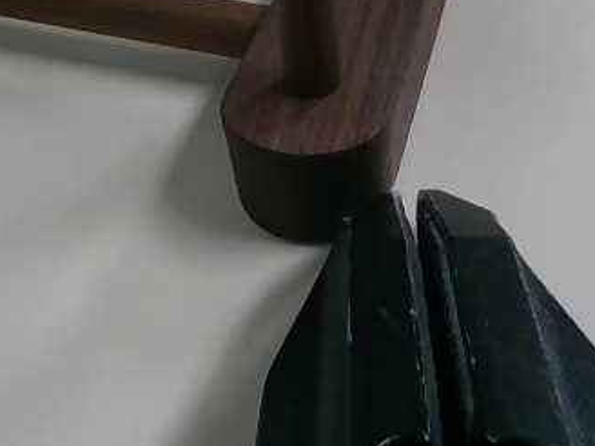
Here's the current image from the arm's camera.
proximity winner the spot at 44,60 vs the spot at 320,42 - The spot at 320,42
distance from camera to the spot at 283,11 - 3.5in
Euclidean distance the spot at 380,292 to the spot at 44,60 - 3.6in
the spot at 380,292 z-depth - 2.8in
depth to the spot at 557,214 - 4.2in
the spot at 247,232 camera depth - 4.3in
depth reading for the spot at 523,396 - 2.4in
